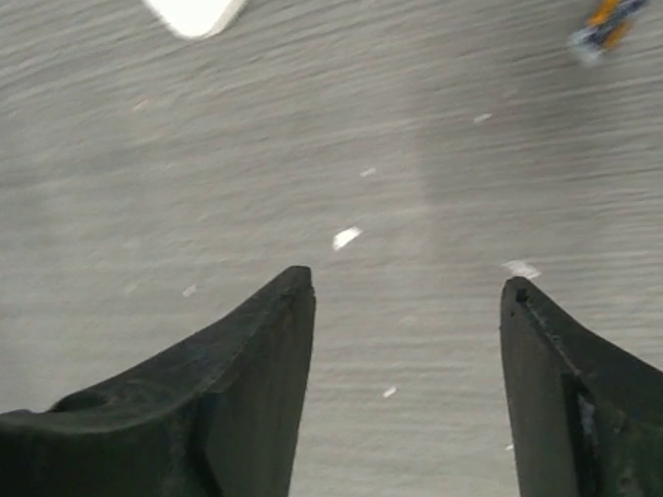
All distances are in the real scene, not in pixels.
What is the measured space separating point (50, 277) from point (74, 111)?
8.9 centimetres

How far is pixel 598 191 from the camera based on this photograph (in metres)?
0.18

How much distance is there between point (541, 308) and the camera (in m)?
0.12

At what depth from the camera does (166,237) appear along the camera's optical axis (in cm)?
28.2

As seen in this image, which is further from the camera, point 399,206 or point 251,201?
point 251,201

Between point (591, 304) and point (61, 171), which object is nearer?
point (591, 304)

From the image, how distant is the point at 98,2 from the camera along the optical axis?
0.26 meters

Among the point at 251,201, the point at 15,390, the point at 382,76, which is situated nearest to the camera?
the point at 382,76

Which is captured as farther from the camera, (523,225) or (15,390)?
(15,390)

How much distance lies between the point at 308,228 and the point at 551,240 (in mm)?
89

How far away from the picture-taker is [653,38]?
164 millimetres

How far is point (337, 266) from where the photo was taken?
24.3 centimetres

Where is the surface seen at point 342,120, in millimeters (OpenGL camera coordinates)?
(4, 43, -221)

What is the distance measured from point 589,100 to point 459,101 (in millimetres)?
40

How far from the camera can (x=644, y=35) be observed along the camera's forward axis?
0.540 ft

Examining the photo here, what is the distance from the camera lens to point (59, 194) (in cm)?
30.6

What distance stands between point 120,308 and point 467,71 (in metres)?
0.20

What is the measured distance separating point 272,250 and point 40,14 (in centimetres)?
13.4

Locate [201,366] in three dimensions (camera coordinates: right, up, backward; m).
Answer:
(-0.018, -0.016, -0.095)

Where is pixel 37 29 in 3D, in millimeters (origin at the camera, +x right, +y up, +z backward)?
(-118, 89, -276)

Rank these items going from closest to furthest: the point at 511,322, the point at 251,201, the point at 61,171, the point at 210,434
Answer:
the point at 210,434 < the point at 511,322 < the point at 251,201 < the point at 61,171

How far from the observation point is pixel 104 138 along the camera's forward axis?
0.28 metres

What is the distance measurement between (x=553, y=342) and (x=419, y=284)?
0.13 metres
